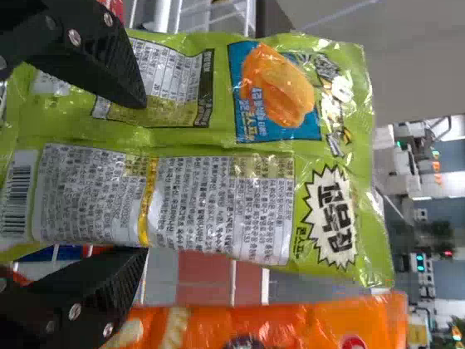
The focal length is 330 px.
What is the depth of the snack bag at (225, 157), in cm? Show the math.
Actual size ≈ 19.2 cm
Opposite edges: (15, 153), (370, 160)
Size in pixels = √((370 − 15)² + (160 − 153)²) = 355 px
Depth = focal length × actual size / size in pixels = 330 × 19.2 / 355 = 17.8 cm
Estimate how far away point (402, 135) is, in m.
7.66
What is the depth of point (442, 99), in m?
1.65
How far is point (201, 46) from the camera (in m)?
0.19
